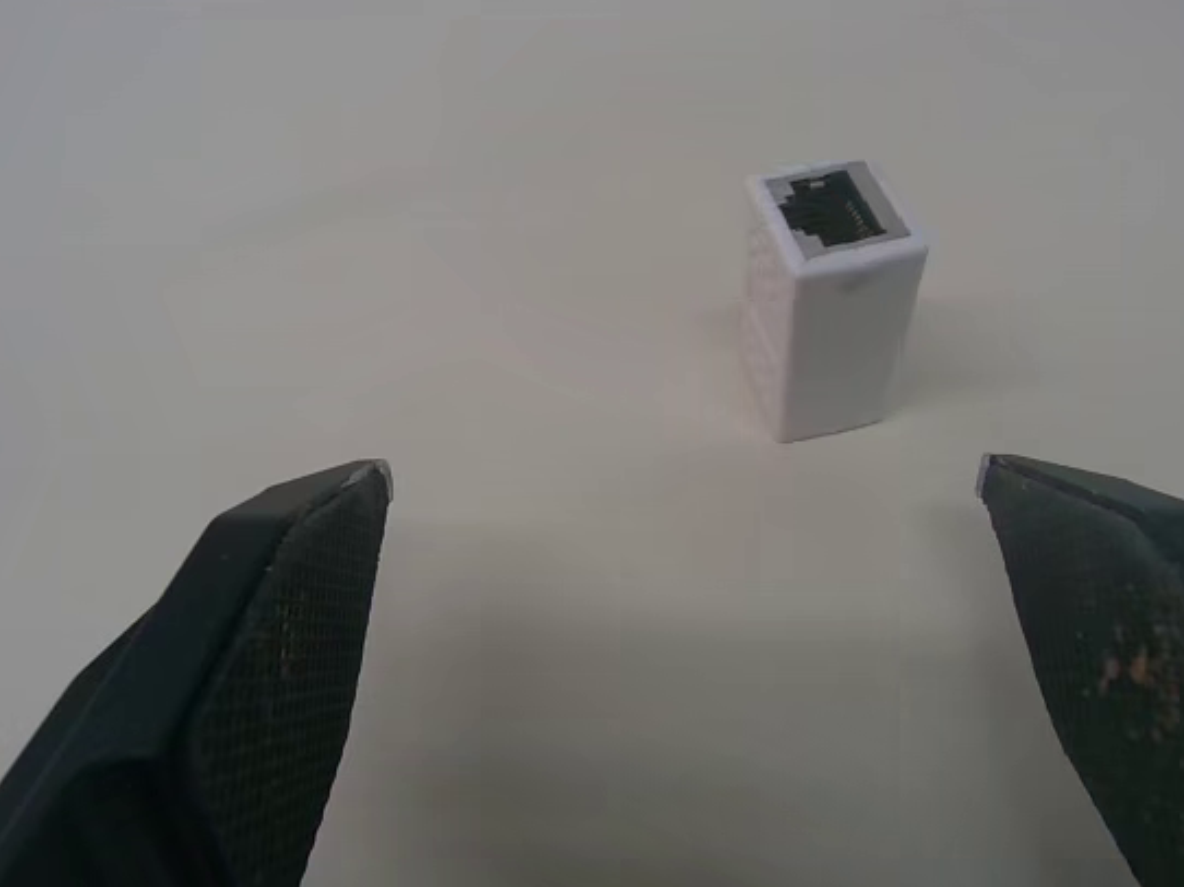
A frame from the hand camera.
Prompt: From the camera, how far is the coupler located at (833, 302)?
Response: 11.0 cm.

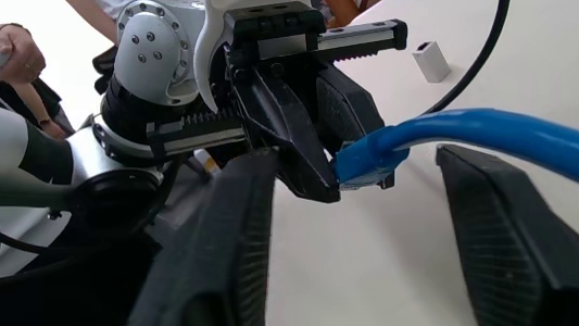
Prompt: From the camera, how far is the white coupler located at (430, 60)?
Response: 39.4 cm.

